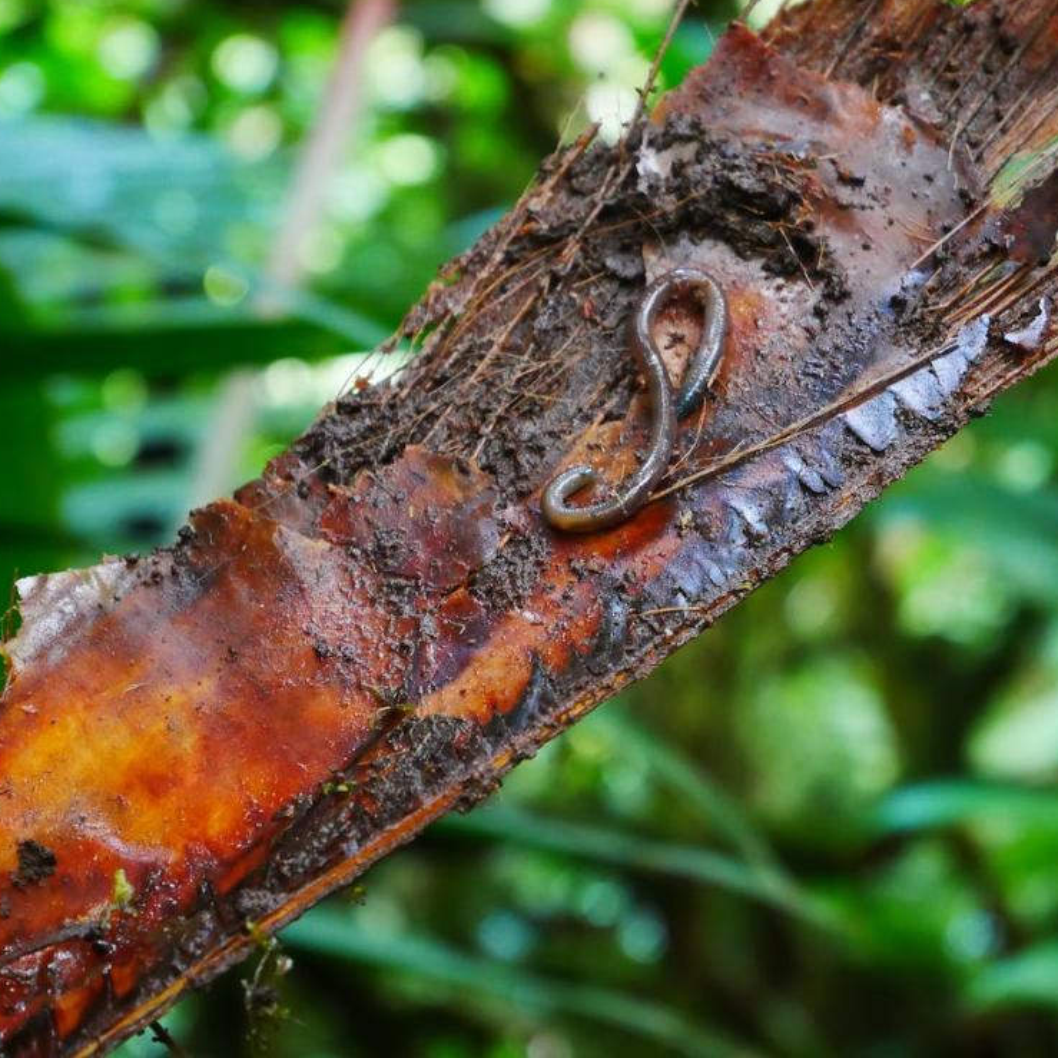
<question>distance from camera to the worm body segment?
a. 32 centimeters b. 23 centimeters</question>
<answer>a.</answer>
